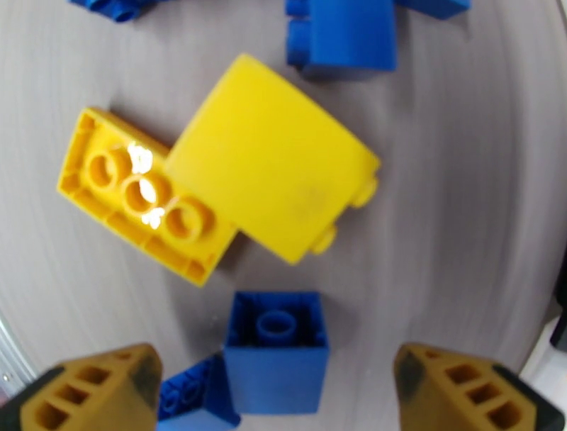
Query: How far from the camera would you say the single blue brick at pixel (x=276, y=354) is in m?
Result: about 0.080 m
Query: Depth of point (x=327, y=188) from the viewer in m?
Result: about 0.065 m
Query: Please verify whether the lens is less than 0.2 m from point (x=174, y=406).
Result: yes
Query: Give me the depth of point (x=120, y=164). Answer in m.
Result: about 0.082 m
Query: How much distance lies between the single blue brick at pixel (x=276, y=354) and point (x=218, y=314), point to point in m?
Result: about 0.041 m
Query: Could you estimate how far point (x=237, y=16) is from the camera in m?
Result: about 0.076 m
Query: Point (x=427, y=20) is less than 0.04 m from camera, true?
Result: no
